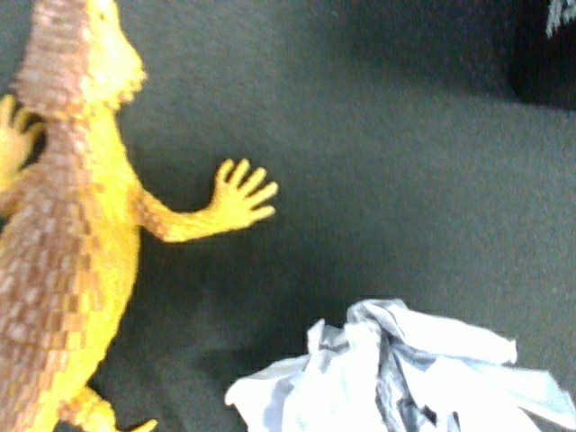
How far is the spot at pixel (238, 294) to the spot at pixel (157, 23) (inches)? Return JSON.
Answer:
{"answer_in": 4}
More than 3.2 inches between the camera and the spot at pixel (88, 407)? Return JSON.
Answer:
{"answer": true}
how far away is the spot at pixel (141, 322) from the camera in this shot
(Unit: inches) Return JSON.
Answer:
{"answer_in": 7}
For this image, determine the depth of the spot at pixel (238, 294). (Unit: inches) Return JSON.
Answer:
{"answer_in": 7}
Please determine how far apart the spot at pixel (484, 324) and the spot at pixel (141, 322) are. (Unit: inches) Return JSON.
Answer:
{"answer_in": 5}
For this image, determine the depth of the spot at pixel (484, 324). (Unit: inches) Return JSON.
Answer:
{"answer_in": 7}
What depth does the camera see the spot at pixel (157, 23) at (inches)? Return JSON.
Answer:
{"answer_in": 8}
Give me the range from the camera to the spot at pixel (426, 205). (Unit: inches) Return JSON.
Answer:
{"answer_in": 7}
